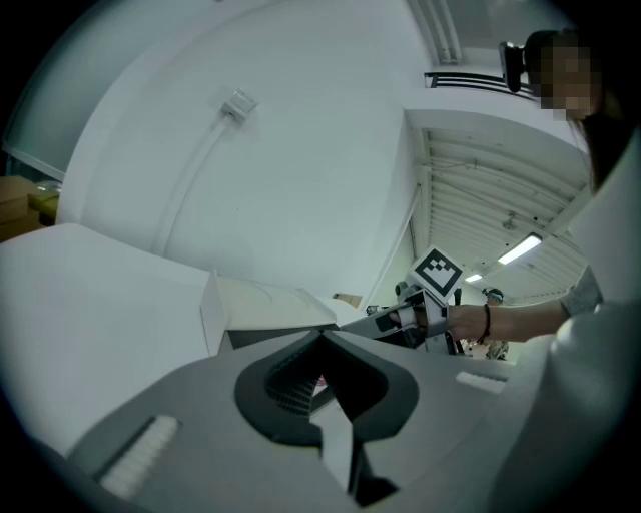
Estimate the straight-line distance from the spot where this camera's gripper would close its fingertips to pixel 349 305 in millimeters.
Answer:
787

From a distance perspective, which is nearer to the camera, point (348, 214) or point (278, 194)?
point (278, 194)

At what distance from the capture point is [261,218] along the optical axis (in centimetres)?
54.2

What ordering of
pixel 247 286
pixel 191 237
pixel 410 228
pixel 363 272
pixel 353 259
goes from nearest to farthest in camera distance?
pixel 247 286
pixel 191 237
pixel 353 259
pixel 363 272
pixel 410 228

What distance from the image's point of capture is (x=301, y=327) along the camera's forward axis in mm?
245

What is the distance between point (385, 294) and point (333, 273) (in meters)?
3.041

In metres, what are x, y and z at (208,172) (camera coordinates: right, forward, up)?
(-0.331, 0.358, 0.247)

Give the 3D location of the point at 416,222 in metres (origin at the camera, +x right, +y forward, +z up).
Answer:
(2.050, 2.885, 0.701)

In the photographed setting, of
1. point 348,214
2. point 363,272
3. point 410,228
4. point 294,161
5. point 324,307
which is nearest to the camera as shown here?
point 324,307

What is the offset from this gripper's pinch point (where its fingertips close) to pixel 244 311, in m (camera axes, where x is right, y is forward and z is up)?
(-0.116, 0.088, -0.027)

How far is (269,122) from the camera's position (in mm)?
408

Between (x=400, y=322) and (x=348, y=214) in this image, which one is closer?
(x=400, y=322)

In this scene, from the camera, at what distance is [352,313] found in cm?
72.9

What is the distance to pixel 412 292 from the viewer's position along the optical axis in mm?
181

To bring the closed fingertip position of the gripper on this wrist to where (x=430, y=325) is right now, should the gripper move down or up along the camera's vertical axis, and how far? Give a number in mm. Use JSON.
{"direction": "down", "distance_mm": 29}

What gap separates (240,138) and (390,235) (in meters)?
1.652

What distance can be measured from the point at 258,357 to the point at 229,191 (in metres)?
0.515

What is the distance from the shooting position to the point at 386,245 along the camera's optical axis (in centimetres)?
165.6

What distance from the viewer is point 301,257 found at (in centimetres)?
77.0

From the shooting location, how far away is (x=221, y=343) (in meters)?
0.139

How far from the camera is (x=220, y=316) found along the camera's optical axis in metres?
0.160

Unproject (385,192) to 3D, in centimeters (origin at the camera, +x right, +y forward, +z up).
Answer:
(54.9, 117.0, 53.2)

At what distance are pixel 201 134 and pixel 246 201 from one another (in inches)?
10.11

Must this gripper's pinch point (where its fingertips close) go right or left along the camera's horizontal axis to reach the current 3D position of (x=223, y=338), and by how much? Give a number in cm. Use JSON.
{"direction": "left", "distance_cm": 11.7}

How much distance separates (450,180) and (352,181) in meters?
1.922

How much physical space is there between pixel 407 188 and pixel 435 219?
1.818 meters

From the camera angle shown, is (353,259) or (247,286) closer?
(247,286)
